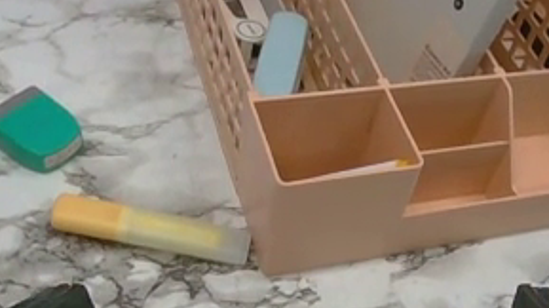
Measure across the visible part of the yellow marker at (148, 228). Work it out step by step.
Actual span ≈ 11.7 cm
Edge pixels: (52, 209), (247, 248)
Apparent span = sqrt((247 - 52)^2 + (248 - 209)^2) = 199 px
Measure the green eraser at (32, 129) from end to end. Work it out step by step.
Actual span ≈ 5.7 cm
Edge pixels: (4, 101), (65, 162)
Apparent span = sqrt((65 - 4)^2 + (162 - 101)^2) = 86 px
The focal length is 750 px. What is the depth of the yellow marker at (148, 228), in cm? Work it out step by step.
Depth = focal length * actual span / apparent span = 750 * 11.7 / 199 = 44.1 cm
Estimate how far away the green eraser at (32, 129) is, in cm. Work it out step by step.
Depth = focal length * actual span / apparent span = 750 * 5.7 / 86 = 49.7 cm
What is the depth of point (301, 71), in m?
0.51
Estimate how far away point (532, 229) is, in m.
0.51
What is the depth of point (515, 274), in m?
0.49
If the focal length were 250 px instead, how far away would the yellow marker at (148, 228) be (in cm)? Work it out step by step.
Depth = focal length * actual span / apparent span = 250 * 11.7 / 199 = 14.7 cm
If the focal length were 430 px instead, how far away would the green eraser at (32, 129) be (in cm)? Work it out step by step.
Depth = focal length * actual span / apparent span = 430 * 5.7 / 86 = 28.5 cm
